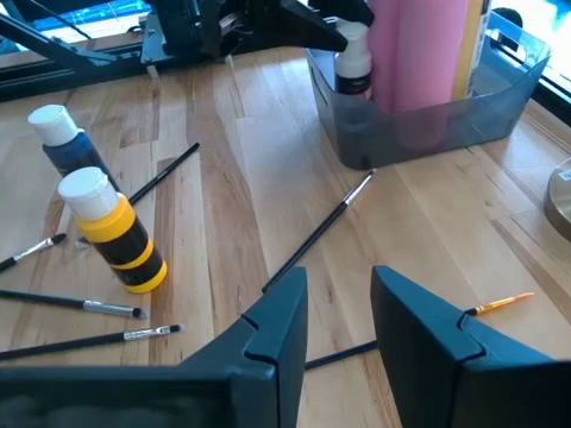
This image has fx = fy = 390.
A string stretched from the surface at (391,346) to the surface at (390,219) would measure 9 inches.
The distance between the lens and the surface at (79,114) is 20 inches.
In the comparison between the surface at (18,239) and the surface at (126,211), the closer to the camera is the surface at (126,211).
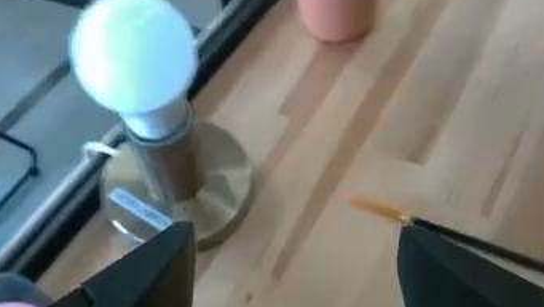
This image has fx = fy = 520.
A string stretched from the surface at (369,256) to the surface at (200,75) would measure 8 inches.
The distance between the lens and the surface at (488,82) is 15 inches.
